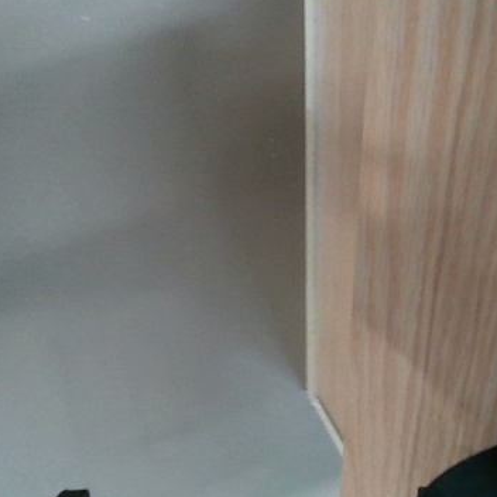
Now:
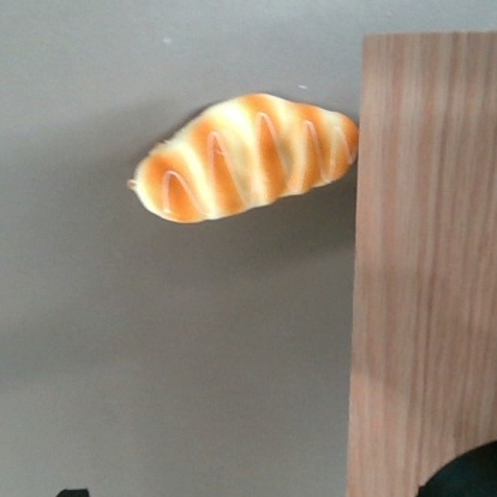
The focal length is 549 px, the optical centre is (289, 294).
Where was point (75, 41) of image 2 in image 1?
out of view
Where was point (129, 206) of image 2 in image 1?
out of view
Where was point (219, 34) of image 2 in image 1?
out of view
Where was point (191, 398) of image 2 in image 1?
out of view
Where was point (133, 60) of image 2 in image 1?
out of view
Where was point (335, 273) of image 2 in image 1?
[3, 273]
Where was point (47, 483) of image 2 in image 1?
out of view
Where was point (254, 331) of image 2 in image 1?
out of view
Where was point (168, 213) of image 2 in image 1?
out of view
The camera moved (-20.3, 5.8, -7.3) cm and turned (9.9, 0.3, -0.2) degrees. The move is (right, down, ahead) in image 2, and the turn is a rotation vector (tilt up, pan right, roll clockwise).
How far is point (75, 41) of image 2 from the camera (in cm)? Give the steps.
Same point in image 1: out of view, so can't triangulate
Depth ≈ 28.5 cm
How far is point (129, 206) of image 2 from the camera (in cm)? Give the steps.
Same point in image 1: out of view, so can't triangulate
Depth ≈ 32.5 cm
